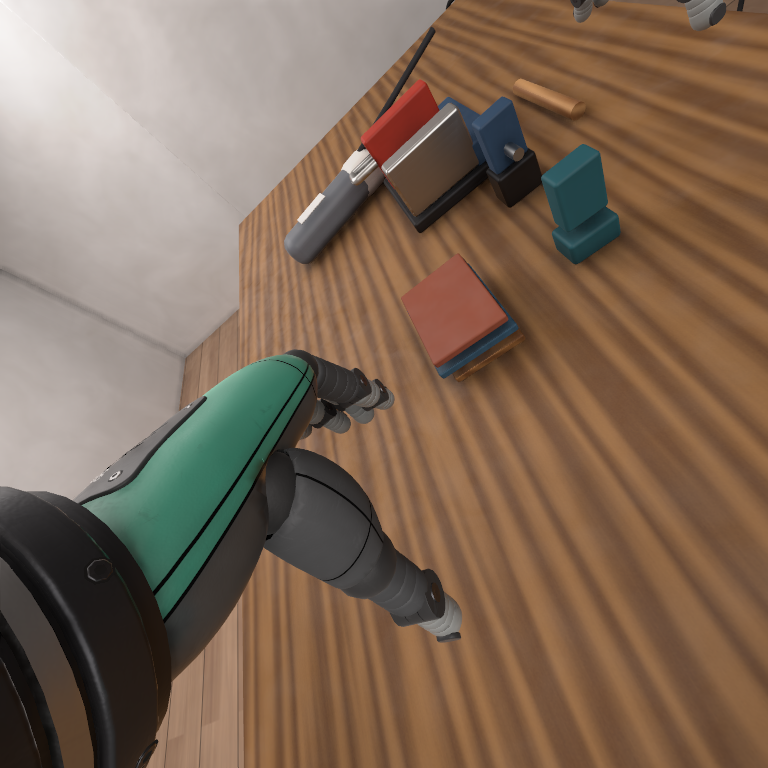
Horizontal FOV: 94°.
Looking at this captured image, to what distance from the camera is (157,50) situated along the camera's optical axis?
155.2 cm

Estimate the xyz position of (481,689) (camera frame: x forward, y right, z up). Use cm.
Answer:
(32.4, 8.8, -27.6)

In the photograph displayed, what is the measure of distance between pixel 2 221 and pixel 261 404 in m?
3.075

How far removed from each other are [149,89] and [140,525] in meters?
2.316

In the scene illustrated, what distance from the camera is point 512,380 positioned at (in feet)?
1.422

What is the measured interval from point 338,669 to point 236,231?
8.635ft

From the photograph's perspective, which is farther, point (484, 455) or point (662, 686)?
point (484, 455)

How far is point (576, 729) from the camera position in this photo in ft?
0.915

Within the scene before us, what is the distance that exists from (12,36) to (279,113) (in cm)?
115.9

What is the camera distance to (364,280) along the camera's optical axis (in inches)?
27.72

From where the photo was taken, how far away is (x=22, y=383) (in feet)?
6.496

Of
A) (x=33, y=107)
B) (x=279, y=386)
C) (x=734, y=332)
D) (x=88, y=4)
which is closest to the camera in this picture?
(x=279, y=386)

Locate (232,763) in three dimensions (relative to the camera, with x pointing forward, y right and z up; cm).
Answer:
(124.7, -52.7, -132.0)

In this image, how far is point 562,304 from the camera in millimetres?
438

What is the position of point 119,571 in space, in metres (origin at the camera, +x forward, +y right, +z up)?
(0.058, -0.043, -0.031)

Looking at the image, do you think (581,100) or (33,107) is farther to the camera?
(33,107)

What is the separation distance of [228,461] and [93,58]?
233.4cm

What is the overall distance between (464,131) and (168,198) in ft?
7.585

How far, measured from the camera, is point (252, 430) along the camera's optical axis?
94mm

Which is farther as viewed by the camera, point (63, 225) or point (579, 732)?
point (63, 225)

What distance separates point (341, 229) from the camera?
2.784ft

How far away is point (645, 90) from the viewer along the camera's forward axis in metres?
0.502

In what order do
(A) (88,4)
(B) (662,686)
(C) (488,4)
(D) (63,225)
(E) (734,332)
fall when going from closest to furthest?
(B) (662,686), (E) (734,332), (C) (488,4), (A) (88,4), (D) (63,225)
